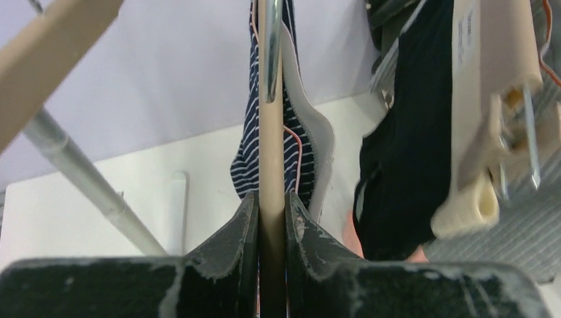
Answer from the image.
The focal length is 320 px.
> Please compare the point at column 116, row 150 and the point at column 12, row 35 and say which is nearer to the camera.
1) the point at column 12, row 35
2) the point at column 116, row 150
1)
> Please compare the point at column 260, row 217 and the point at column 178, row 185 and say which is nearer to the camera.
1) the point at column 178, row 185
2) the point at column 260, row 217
2)
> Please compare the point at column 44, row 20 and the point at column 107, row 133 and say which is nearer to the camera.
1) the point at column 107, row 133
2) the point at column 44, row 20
2)
